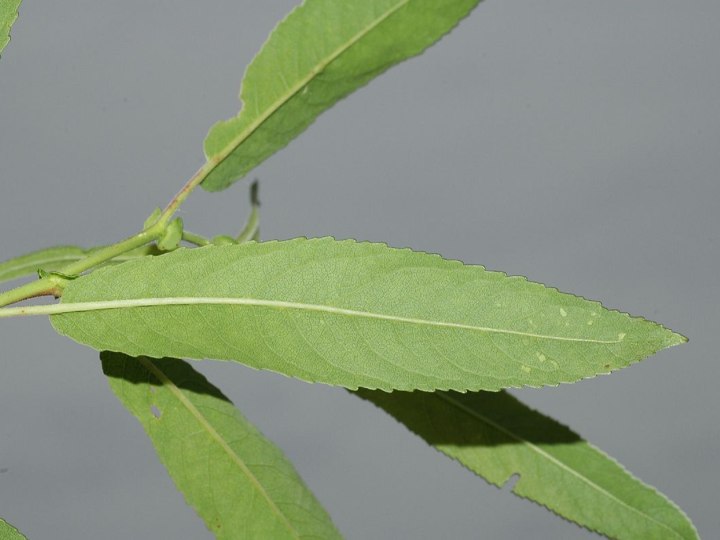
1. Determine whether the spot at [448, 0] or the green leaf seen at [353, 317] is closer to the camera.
The green leaf seen at [353, 317].
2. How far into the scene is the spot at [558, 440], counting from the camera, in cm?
About 24.5 centimeters.
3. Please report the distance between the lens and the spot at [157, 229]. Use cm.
About 20.9 centimeters.
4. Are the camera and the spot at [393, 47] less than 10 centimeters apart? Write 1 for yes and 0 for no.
0
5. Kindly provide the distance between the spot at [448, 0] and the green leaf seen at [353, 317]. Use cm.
About 6.3 centimeters.
